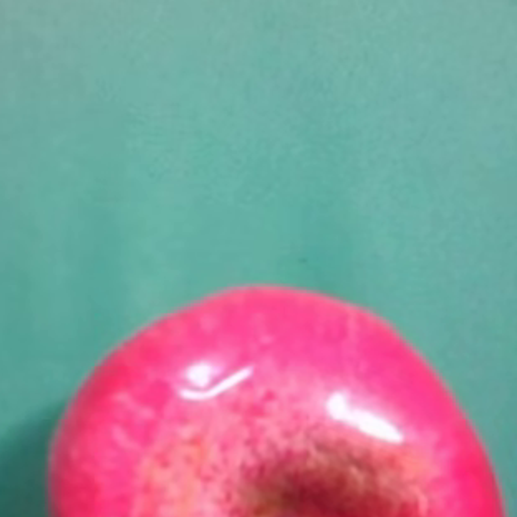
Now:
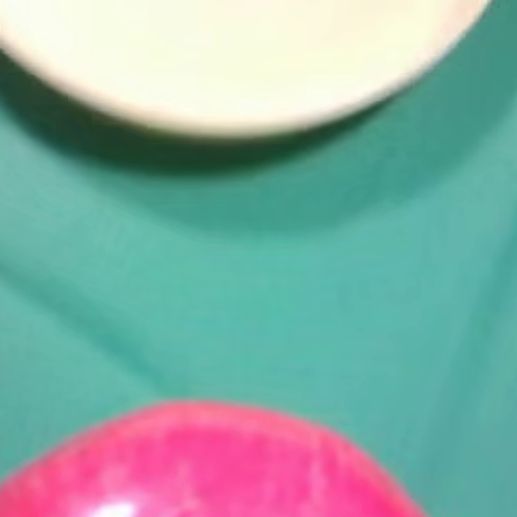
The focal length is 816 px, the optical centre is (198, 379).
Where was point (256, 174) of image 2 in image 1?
out of view
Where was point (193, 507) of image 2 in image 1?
moved
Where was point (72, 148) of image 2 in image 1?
out of view
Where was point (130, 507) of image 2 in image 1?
moved
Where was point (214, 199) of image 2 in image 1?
out of view
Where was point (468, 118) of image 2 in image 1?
out of view
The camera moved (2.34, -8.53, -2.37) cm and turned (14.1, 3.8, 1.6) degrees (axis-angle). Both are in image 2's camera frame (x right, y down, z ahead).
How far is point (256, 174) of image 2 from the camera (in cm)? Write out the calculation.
Match in image 1: out of view, so can't triangulate
Depth by eye ≈ 25.8 cm
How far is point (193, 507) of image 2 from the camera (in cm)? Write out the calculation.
Match in image 1: it moved, so can't triangulate
Depth by eye ≈ 8.2 cm
